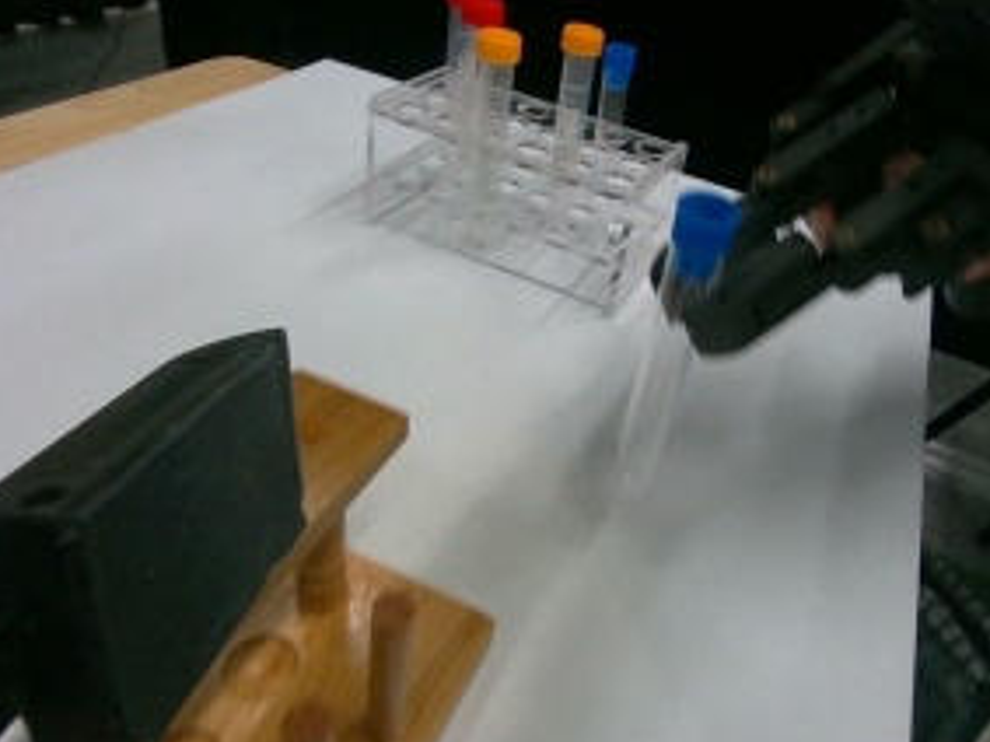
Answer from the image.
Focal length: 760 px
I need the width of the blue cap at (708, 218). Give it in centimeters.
1.5 cm, roughly.

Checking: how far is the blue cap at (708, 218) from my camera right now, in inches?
Depth: 7.6 in.

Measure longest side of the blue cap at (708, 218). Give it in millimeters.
Estimated 23 mm.

